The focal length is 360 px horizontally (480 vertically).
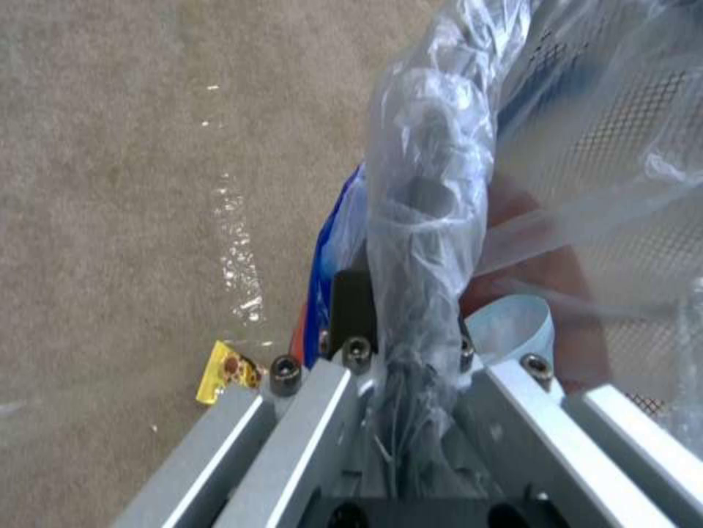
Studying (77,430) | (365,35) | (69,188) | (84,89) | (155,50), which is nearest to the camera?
(77,430)

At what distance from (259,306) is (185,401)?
12.1 centimetres

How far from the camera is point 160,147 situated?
0.50 m

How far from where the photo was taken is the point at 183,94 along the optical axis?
0.54m

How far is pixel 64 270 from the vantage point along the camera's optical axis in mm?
401

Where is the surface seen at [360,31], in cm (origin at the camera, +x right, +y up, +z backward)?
(1.9, 36.6, -75.8)

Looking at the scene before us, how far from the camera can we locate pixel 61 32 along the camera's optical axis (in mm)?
501

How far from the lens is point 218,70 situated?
0.58 meters

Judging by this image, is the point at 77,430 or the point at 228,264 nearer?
the point at 77,430

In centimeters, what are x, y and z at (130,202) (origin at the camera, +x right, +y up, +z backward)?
(-28.2, 5.8, -45.4)

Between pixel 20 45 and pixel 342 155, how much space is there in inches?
17.88

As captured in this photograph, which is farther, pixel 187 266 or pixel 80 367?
pixel 187 266

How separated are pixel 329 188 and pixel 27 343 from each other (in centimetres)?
39.9

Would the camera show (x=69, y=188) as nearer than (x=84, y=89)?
Yes

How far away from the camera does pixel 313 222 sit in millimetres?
546

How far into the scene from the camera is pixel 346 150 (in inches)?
24.49

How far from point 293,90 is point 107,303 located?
0.38 m

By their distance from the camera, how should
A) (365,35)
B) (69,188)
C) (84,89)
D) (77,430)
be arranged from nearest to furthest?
(77,430)
(69,188)
(84,89)
(365,35)

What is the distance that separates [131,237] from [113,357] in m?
0.11

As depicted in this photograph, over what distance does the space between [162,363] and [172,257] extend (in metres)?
0.10

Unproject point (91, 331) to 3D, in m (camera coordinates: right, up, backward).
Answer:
(-0.287, -0.057, -0.391)

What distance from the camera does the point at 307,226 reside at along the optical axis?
21.30 inches

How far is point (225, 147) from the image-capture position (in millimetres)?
535
